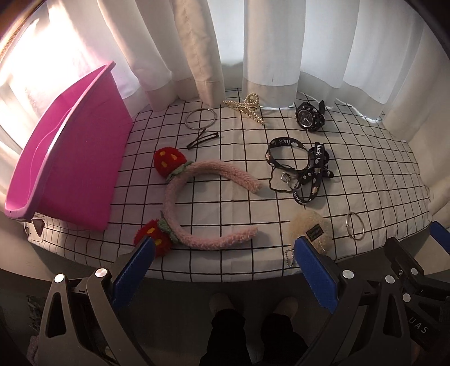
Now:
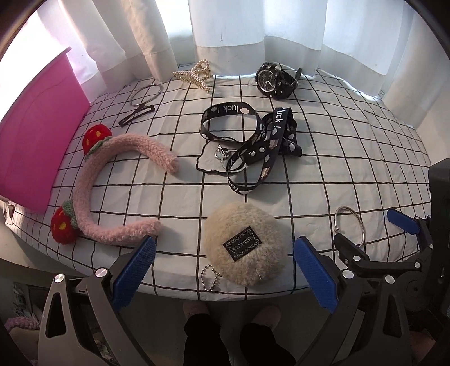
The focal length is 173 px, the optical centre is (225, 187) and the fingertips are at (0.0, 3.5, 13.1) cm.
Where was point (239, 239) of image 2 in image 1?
[314, 230]
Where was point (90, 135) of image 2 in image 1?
[163, 157]
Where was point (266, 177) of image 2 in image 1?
[316, 193]
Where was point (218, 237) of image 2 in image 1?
[302, 229]
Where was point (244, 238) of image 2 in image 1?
[316, 229]
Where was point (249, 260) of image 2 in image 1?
[318, 241]
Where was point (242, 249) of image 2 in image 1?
[316, 235]
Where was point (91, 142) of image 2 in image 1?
[170, 165]
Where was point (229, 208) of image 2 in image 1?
[306, 213]
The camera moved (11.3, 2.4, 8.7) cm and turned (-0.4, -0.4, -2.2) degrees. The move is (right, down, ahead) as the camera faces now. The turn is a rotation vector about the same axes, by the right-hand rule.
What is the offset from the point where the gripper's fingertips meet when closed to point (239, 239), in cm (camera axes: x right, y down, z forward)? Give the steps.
In image 1: (314, 230)
Lens distortion: too large to triangulate
Estimated depth ≈ 12.4 cm
Right of the camera = (x − centre x) × depth / focal length = (239 − 225) × 12.4 / 173 = 1.0 cm
Down from the camera = (y − centre y) × depth / focal length = (239 − 187) × 12.4 / 173 = 3.7 cm
From the fingertips = (right, down, depth) − fingertips = (1.0, 3.7, 12.4) − (0.0, 3.5, 13.1) = (1.0, 0.2, -0.7) cm
If I closed now, would that point be between the fingertips? yes
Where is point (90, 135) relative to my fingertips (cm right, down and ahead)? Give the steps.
In image 1: (163, 157)
Lens distortion: too large to triangulate
Estimated depth ≈ 20.4 cm
Right of the camera ≈ -21.5 cm
Down from the camera ≈ -8.4 cm
From the fingertips = (right, down, depth) − fingertips = (-21.5, -8.4, 20.4) − (0.0, 3.5, 13.1) = (-21.5, -11.9, 7.3) cm
If I closed now, would that point be between the fingertips? no
